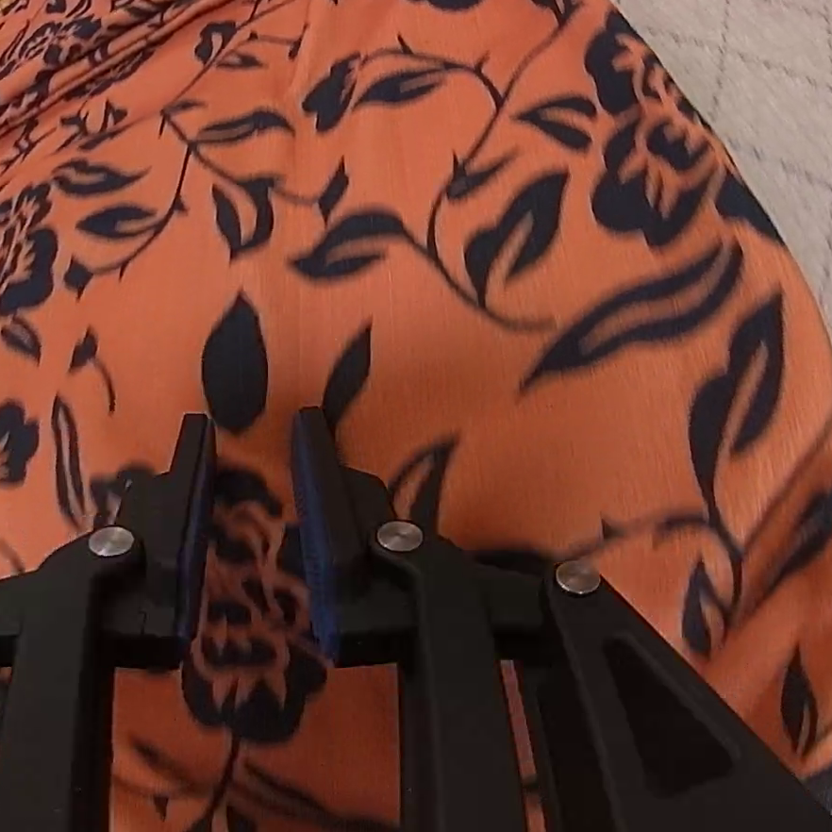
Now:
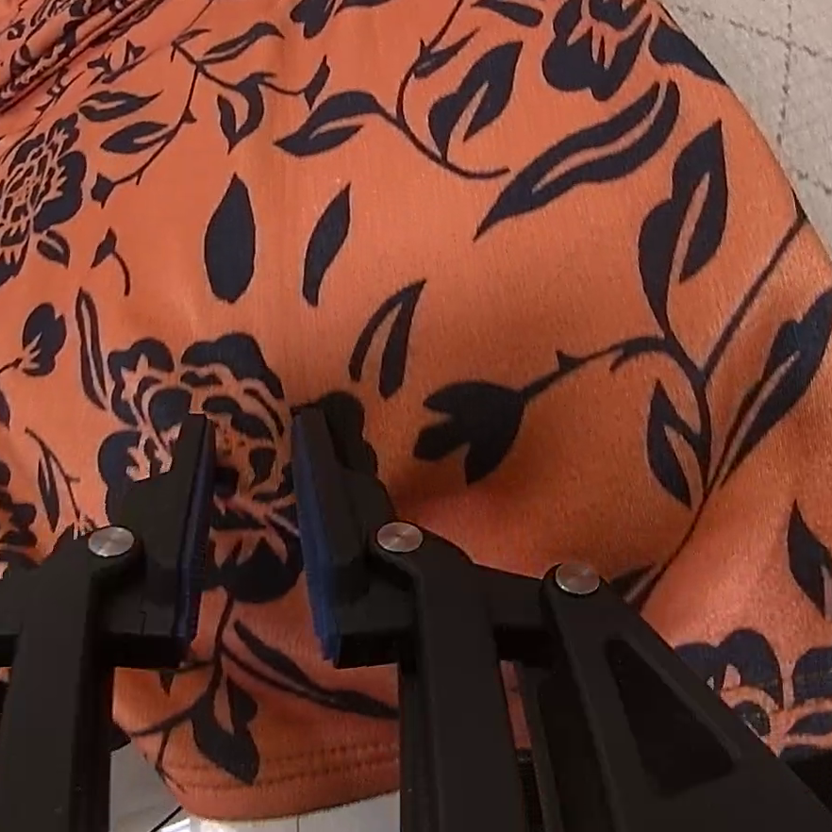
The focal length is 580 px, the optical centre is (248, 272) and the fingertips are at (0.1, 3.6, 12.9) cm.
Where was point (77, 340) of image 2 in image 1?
[53, 451]
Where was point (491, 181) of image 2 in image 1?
[535, 334]
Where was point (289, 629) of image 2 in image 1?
[295, 763]
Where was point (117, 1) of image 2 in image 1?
[97, 52]
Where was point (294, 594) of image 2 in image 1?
[299, 732]
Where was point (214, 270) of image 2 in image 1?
[215, 398]
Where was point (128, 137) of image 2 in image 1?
[109, 220]
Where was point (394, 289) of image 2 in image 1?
[424, 441]
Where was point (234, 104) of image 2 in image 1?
[236, 203]
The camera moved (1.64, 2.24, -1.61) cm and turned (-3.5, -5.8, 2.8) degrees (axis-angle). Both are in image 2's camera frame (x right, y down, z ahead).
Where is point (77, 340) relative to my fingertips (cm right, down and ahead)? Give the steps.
Match in image 1: (53, 451)
Lens distortion: too large to triangulate
Depth by eye ≈ 17.8 cm
Right of the camera ≈ -5.4 cm
Down from the camera ≈ 2.2 cm
Offset = (right, down, depth) - fingertips = (-5.4, 2.2, 17.8) - (0.1, 3.6, 12.9) = (-5.5, -1.4, 4.9) cm
Is that point where the fingertips would close? no
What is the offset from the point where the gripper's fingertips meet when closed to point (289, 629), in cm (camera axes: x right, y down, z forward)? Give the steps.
Match in image 1: (295, 763)
Lens distortion: too large to triangulate
Depth by eye ≈ 11.2 cm
Right of the camera ≈ 0.9 cm
Down from the camera ≈ 8.0 cm
Offset = (right, down, depth) - fingertips = (0.9, 8.0, 11.2) - (0.1, 3.6, 12.9) = (0.8, 4.4, -1.7) cm
Is that point where the fingertips would close? no
